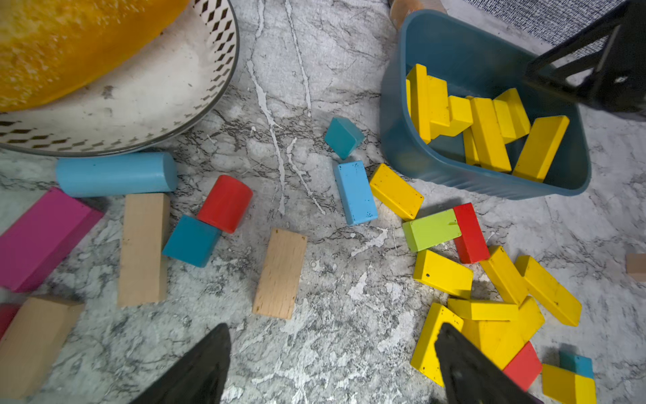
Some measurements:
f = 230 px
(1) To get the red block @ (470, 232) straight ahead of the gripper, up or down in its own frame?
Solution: It's down in the gripper's frame.
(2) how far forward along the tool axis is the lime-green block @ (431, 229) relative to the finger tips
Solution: Estimated 0.134 m.
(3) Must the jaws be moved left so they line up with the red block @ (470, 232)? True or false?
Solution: False.
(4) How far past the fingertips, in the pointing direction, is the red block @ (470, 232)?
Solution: Roughly 0.143 m.
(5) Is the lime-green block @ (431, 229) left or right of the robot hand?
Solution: Right, I think.
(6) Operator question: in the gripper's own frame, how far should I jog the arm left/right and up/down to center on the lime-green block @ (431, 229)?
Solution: It's 0.104 m right and 0.036 m down.
